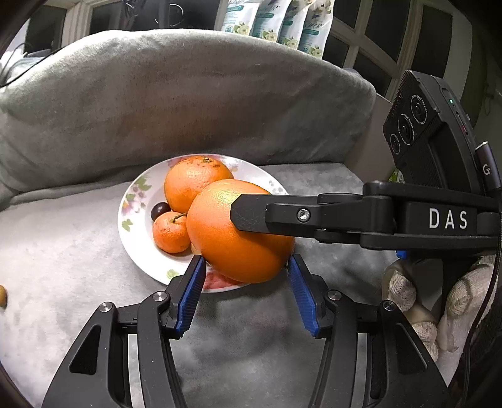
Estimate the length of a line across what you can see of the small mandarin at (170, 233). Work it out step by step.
Physical size ≈ 3.7 cm
Endpoints: (168, 211), (173, 254)
Size in pixels = √((173 − 168)² + (254 − 211)²) = 43 px
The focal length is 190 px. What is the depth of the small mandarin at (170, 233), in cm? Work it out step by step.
Depth = focal length × physical size / size in pixels = 190 × 3.7 / 43 = 16.3 cm
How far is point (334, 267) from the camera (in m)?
0.190
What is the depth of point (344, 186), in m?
0.311
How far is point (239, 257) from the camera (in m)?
0.108
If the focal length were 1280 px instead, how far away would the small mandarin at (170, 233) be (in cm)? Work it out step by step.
Depth = focal length × physical size / size in pixels = 1280 × 3.7 / 43 = 110.1 cm
